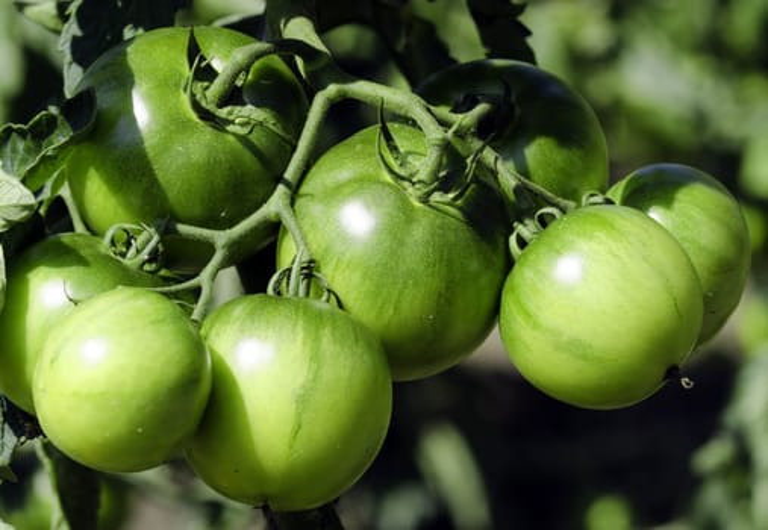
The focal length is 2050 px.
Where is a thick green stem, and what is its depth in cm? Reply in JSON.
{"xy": [237, 70], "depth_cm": 57.0}
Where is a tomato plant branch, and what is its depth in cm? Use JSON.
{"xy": [515, 177], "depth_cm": 58.5}
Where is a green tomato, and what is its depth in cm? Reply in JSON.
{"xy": [402, 255], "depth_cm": 55.8}
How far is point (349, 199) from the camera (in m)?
0.564
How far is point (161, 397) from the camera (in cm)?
51.6
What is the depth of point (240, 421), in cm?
52.6
